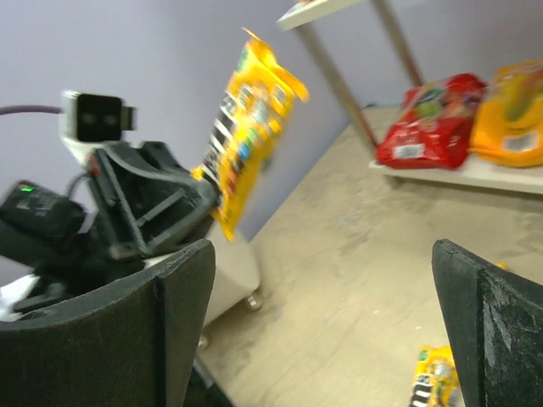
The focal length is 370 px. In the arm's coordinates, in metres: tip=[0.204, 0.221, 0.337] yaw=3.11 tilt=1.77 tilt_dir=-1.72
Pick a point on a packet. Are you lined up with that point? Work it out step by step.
Packet: at (264, 89)
Where the gripper would land if lowered vertically: below the picture
Offset right in the picture ≈ -0.014 m
Offset up in the picture ≈ 0.099 m
Picture right, in the arm's axes = (cos(yaw), sin(yaw)) = (cos(3.11), sin(3.11)) = (-1.000, 0.032)
Picture up, in the arm's axes = (-sin(yaw), cos(yaw)) = (-0.032, -1.000)
Move = offset right · picture right + offset up · picture up = -0.014 · (-1.000, 0.032) + 0.099 · (-0.032, -1.000) = (0.011, -0.099) m
Goal = tip + move = (0.204, 0.221) + (0.011, -0.099) = (0.215, 0.122) m
Length of the move = √(0.011² + (-0.099)²) = 0.100 m
Lined up (within 0.02 m)? 0.100 ≥ 0.02, so no
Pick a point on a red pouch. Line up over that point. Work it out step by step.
Red pouch: at (424, 143)
Where the gripper would land if lowered vertically: below the picture
Offset right in the picture ≈ 0.042 m
Offset up in the picture ≈ 0.380 m
Picture right, in the arm's axes = (cos(yaw), sin(yaw)) = (cos(3.11), sin(3.11)) = (-1.000, 0.032)
Picture up, in the arm's axes = (-sin(yaw), cos(yaw)) = (-0.032, -1.000)
Move = offset right · picture right + offset up · picture up = 0.042 · (-1.000, 0.032) + 0.380 · (-0.032, -1.000) = (-0.054, -0.379) m
Goal = tip + move = (0.204, 0.221) + (-0.054, -0.379) = (0.150, -0.158) m
Length of the move = √((-0.054)² + (-0.379)²) = 0.383 m
Lined up before the move (within 0.02 m)? 0.383 ≥ 0.02, so no
